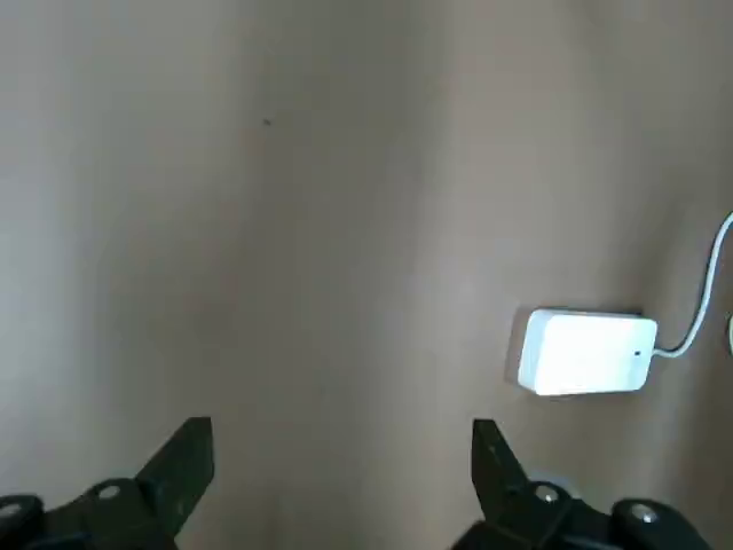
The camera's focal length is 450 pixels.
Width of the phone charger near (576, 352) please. 9.0cm
